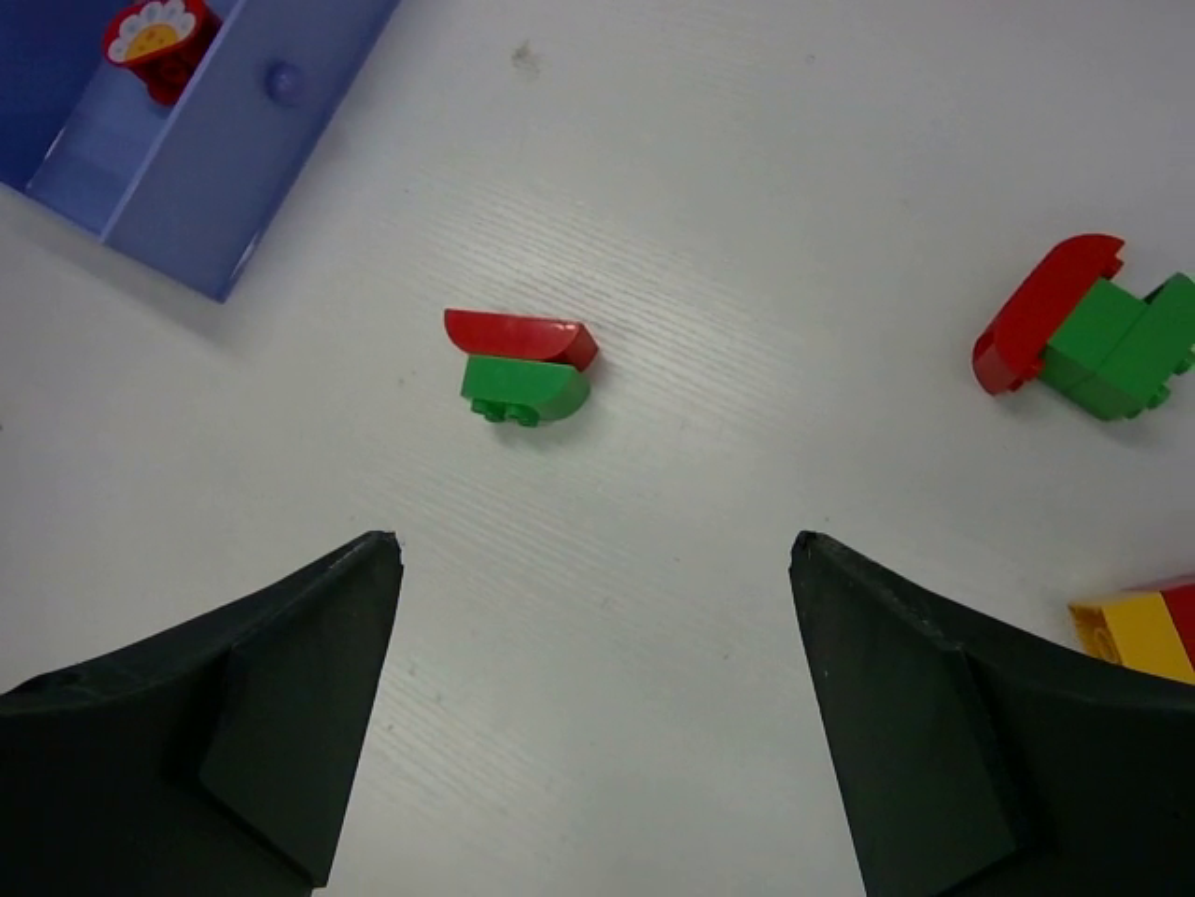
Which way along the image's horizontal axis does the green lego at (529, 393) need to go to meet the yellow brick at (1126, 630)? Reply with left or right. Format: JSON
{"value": "right"}
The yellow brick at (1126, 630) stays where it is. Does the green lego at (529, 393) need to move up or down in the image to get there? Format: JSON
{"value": "down"}
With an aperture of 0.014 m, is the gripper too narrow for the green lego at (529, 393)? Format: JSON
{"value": true}
